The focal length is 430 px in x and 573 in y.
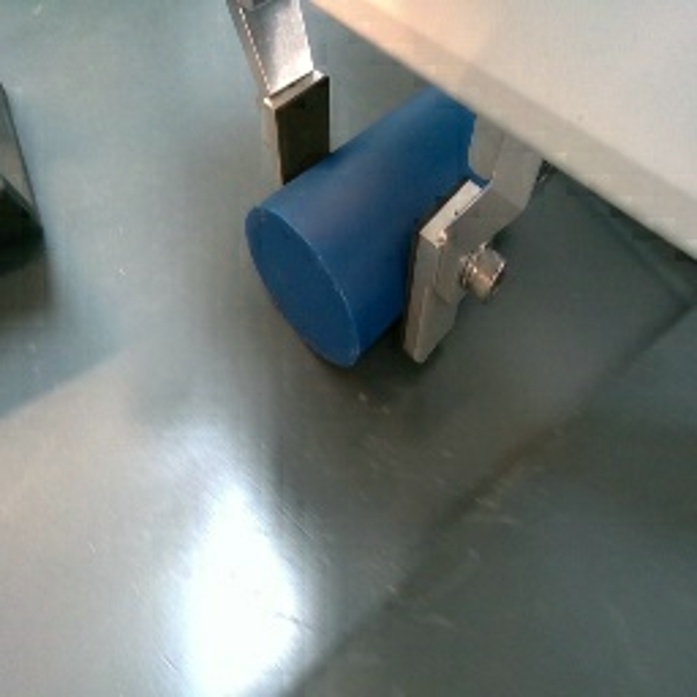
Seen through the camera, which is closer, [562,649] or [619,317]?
[562,649]

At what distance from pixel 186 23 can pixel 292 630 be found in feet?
0.750

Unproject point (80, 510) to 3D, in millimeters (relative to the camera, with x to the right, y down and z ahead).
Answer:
(-71, 33, 114)

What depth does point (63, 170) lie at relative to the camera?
17.0 cm

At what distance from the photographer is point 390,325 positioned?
13.4cm

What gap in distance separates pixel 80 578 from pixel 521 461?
0.124 metres

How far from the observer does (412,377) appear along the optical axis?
138 mm

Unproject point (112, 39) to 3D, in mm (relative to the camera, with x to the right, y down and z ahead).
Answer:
(-116, -118, 214)

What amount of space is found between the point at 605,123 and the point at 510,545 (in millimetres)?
68

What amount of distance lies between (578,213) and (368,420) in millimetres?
118

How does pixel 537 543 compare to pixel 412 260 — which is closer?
pixel 537 543

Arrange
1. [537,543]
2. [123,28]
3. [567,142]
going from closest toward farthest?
1. [567,142]
2. [537,543]
3. [123,28]

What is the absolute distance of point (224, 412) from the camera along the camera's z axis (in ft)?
0.424

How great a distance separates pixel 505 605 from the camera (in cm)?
8.5

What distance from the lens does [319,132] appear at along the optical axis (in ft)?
0.493

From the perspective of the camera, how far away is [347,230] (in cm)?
11.9

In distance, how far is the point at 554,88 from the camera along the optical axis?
0.063 meters

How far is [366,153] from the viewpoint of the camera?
0.450ft

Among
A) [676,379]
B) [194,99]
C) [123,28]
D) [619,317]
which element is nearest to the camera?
[676,379]

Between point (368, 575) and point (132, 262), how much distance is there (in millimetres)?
114

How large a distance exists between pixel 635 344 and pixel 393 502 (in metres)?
0.099

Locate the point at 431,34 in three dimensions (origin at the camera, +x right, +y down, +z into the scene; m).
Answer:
(0.016, -0.041, 0.073)

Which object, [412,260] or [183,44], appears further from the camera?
[183,44]
